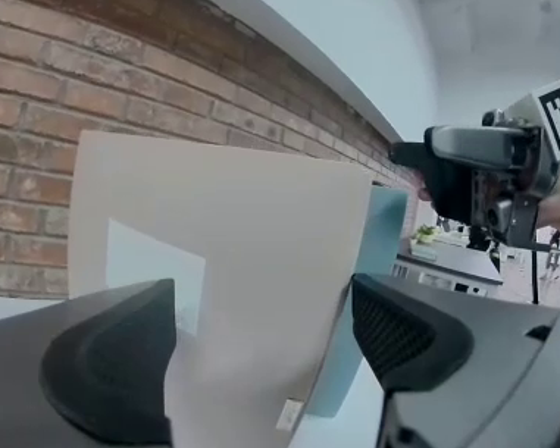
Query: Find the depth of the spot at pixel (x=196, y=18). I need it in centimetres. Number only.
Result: 34.1
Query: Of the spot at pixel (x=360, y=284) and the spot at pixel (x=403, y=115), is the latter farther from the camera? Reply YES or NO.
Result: YES
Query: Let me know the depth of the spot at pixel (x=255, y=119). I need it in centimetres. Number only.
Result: 54.4
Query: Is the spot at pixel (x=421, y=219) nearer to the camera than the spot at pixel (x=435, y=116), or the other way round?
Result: spot at pixel (x=435, y=116)
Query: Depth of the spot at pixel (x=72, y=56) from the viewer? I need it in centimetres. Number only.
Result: 22.0
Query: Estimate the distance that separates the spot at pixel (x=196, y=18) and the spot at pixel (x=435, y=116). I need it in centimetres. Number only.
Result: 260.7
